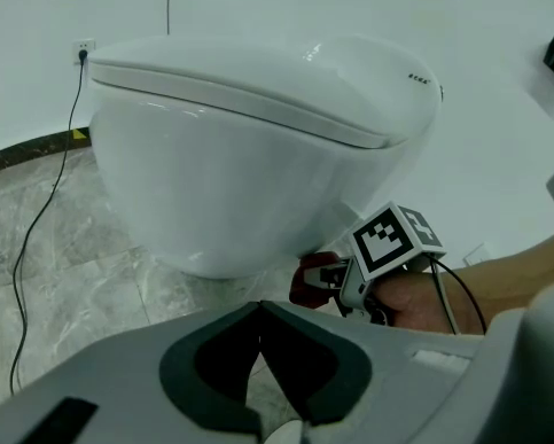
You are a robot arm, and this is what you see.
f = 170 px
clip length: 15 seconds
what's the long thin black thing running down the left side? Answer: a power cable
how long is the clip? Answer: 15 seconds
how far away is the white toilet @ x=238, y=147 from the camera in this shot
Measure in inches. Answer: 4.3 inches
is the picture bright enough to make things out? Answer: yes, it's fairly bright, with shiny reflections on the white surfaces.
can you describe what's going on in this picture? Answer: a smooth white toilet with its lid closed stands on a grey marbled tile floor against a white wall. on the right, a hand holds a device with a black and white marker cube and something dark red at its tip. dark gripper fingers show at the bottom, and a black cable runs from a wall outlet on the left.
